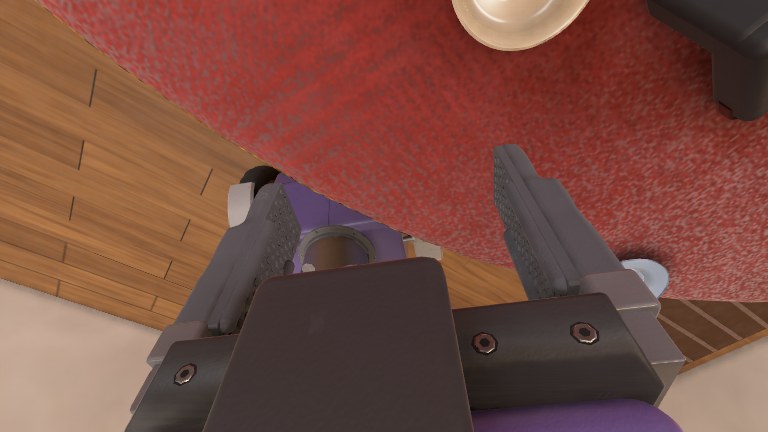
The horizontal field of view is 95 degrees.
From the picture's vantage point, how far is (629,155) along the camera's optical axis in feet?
1.03

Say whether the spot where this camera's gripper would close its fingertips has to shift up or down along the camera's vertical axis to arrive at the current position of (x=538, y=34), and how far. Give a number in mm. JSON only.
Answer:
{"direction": "up", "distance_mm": 107}

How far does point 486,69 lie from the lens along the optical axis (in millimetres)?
270

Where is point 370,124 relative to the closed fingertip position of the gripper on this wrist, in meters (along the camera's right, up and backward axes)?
(-0.014, 0.066, -0.139)

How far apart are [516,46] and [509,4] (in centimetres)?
3.3

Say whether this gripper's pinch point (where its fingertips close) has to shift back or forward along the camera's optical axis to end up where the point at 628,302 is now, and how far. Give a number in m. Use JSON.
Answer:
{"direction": "back", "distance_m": 0.082}

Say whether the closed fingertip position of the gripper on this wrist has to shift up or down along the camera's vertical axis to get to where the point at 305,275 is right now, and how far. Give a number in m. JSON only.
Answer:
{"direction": "down", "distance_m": 0.021}

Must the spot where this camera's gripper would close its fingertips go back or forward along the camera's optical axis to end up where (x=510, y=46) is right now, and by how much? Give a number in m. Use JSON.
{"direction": "forward", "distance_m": 0.071}

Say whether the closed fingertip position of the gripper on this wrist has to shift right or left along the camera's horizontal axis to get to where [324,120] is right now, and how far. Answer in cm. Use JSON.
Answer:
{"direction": "left", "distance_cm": 5.2}

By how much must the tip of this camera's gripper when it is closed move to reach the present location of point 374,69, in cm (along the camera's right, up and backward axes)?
(-1.0, 10.1, -11.2)

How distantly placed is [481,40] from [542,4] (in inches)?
2.00

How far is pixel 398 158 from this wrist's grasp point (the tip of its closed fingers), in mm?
164

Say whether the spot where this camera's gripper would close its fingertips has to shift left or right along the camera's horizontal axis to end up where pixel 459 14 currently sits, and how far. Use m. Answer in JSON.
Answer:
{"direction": "right", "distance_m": 0.044}

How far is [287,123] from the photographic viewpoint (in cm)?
29.7

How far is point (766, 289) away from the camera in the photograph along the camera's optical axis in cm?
41.9

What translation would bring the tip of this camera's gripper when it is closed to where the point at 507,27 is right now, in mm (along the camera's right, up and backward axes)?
(82, 117, -81)

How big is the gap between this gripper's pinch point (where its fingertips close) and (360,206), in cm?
19.5

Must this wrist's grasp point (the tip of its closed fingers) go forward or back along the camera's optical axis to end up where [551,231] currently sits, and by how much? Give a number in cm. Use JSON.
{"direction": "back", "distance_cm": 5.8}

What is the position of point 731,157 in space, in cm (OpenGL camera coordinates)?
(31.1, 5.2, -31.4)

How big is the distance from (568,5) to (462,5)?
0.220ft
